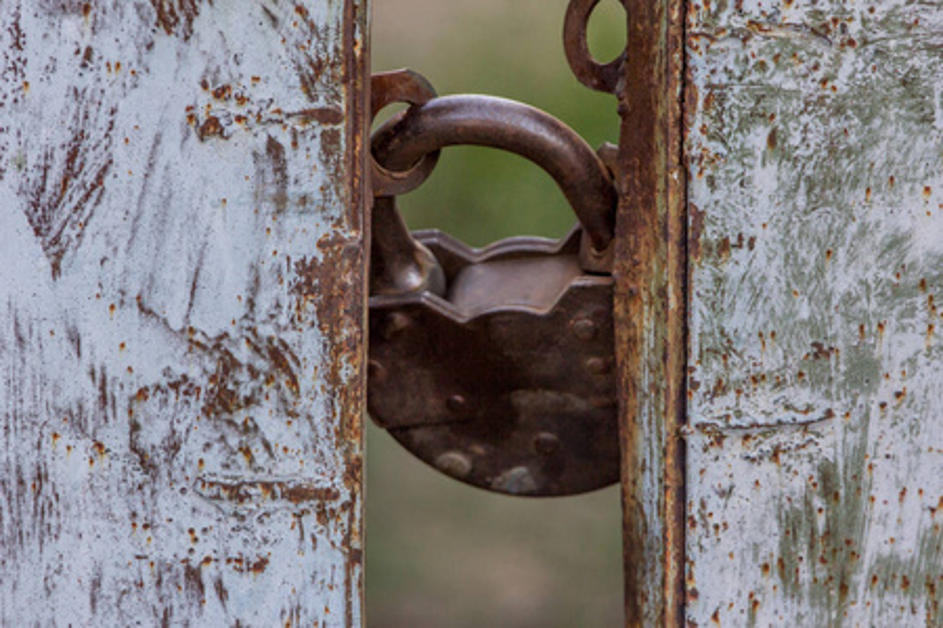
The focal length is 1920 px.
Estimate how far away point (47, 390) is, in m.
0.493
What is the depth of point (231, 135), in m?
0.484
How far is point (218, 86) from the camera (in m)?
0.481
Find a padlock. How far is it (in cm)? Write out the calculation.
Position in the image: (493, 310)
Edge pixels: (451, 97), (531, 495)
Size in the image = √((531 − 451)² + (495 − 97)²) = 406 px
True size ≈ 12.0 cm
Depth = focal length × true size ÷ size in the image = 1920 × 12.0 ÷ 406 = 56.7 cm
